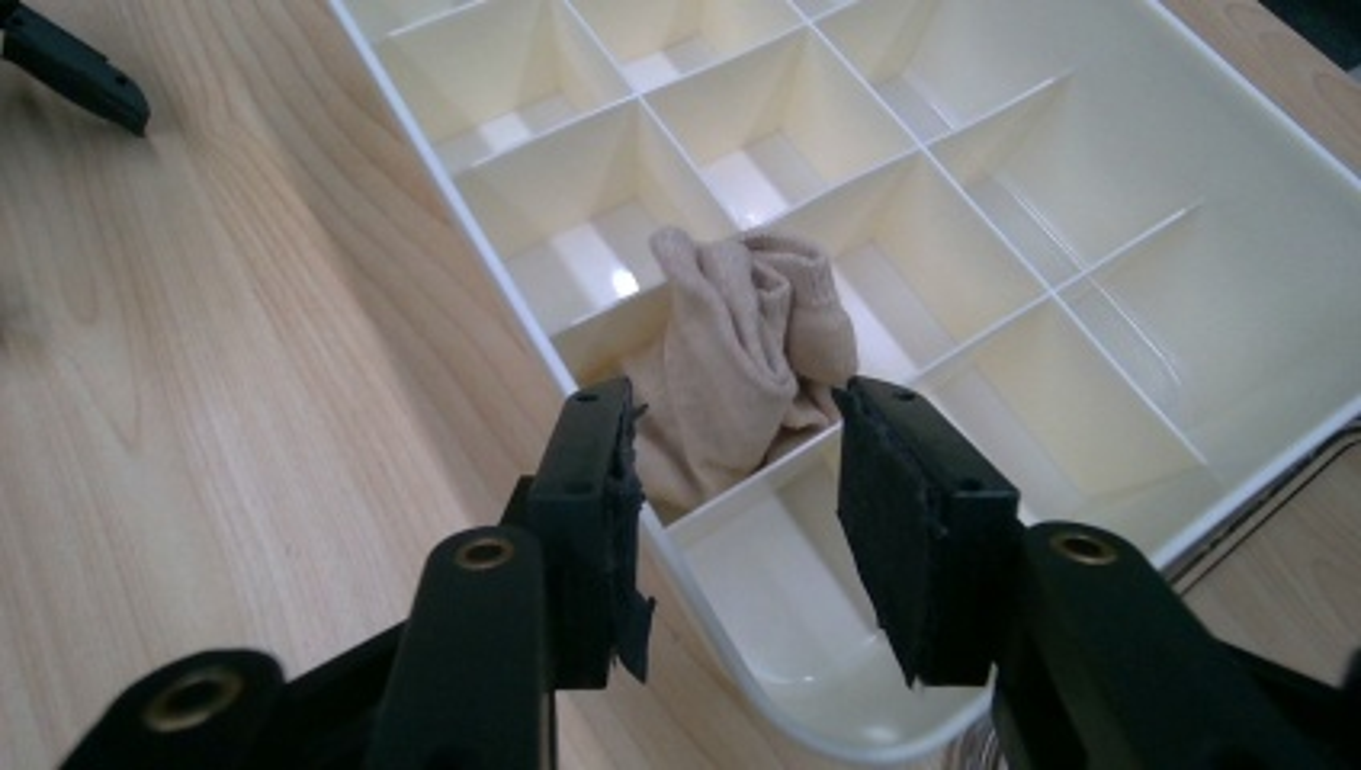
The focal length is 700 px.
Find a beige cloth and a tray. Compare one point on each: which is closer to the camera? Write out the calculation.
Beige cloth: at (739, 370), depth: about 15.9 cm
Tray: at (1073, 210), depth: about 23.9 cm
Depths: 15.9 < 23.9
Closer to the camera: beige cloth
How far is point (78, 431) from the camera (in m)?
0.210
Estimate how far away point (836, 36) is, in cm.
23.6
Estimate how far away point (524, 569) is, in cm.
6.4
